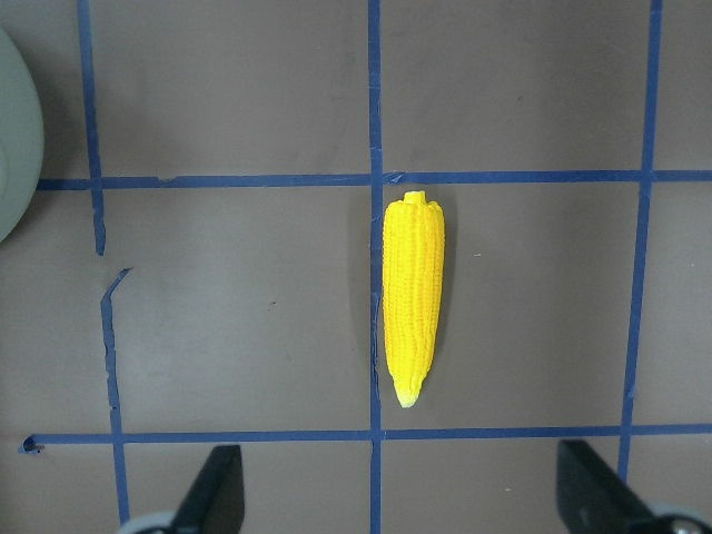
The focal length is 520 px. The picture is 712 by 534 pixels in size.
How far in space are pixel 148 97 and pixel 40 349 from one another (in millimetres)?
251

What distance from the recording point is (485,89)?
1.448 feet

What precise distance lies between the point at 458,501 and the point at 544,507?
0.084 m

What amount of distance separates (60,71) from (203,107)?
0.404 ft

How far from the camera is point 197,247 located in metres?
0.461

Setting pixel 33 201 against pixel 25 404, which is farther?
pixel 25 404

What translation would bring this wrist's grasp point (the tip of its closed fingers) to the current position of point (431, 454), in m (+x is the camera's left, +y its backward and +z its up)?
(-0.057, -0.333, -0.121)

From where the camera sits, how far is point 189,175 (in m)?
0.451

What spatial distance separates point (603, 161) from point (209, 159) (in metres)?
0.343

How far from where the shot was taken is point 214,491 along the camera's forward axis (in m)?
0.120

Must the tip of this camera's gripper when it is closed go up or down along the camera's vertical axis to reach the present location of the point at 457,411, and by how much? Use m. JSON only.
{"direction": "down", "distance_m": 0.078}

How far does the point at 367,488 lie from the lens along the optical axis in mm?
498

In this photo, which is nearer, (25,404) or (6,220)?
(6,220)

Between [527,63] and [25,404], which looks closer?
[527,63]

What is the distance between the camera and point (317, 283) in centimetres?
46.7

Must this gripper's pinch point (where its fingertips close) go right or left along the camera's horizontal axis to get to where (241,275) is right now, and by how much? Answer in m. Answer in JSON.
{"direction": "left", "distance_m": 0.116}

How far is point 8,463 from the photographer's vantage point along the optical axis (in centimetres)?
49.2

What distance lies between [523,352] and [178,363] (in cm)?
31.8

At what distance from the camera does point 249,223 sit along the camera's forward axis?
458 mm

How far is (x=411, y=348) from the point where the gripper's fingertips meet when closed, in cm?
27.8

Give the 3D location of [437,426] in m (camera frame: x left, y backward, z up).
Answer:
(-0.075, -0.489, -0.151)

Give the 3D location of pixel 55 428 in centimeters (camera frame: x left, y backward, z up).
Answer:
(28.6, -48.7, -15.3)

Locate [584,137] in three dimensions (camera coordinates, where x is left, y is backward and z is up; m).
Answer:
(-0.196, -0.448, 0.112)

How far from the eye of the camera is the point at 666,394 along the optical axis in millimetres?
485

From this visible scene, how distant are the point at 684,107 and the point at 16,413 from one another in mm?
665
